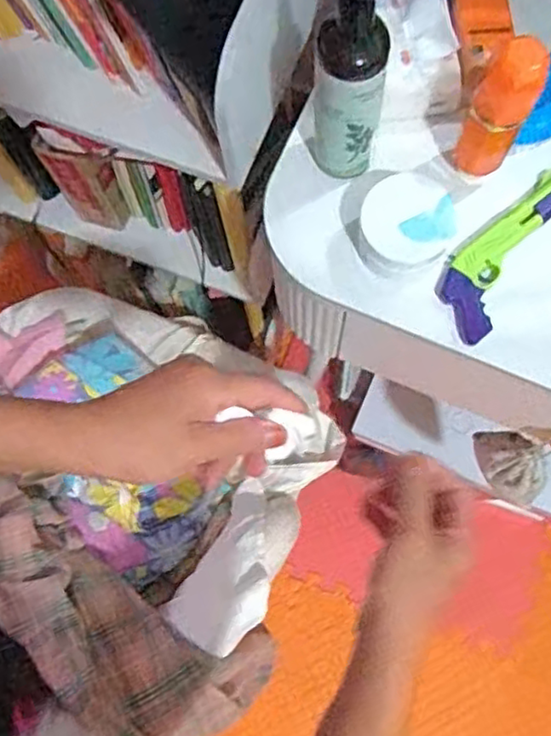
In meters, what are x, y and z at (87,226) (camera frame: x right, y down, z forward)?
(-0.270, -0.201, 0.994)

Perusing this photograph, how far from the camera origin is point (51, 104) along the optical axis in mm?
698

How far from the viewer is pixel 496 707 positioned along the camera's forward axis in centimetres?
114.4

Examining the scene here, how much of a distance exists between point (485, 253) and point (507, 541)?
819 mm

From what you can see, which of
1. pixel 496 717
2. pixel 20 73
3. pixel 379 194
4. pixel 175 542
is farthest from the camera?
pixel 496 717

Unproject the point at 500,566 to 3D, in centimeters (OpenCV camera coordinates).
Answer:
(42.8, 37.7, 120.7)

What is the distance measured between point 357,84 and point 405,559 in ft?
1.122

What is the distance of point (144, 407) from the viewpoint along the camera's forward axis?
1.159 ft

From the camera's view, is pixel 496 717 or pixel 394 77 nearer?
pixel 394 77

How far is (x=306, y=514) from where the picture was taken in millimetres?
1267

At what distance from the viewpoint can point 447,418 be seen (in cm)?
110.7

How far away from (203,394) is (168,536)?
48.6 cm

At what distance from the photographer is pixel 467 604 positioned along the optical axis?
1.210 metres

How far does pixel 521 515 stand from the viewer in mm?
1229

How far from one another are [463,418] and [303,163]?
63.4 centimetres

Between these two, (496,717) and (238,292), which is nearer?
(238,292)

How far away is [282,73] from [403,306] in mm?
250

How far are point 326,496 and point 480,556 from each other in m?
0.317

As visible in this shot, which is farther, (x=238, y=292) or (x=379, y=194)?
(x=238, y=292)

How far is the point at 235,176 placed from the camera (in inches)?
25.48

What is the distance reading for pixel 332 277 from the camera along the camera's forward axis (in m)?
0.583

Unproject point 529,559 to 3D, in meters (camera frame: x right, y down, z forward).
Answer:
(0.481, 0.363, 1.200)

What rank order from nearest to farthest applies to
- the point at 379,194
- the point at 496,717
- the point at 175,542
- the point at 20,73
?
the point at 379,194, the point at 20,73, the point at 175,542, the point at 496,717
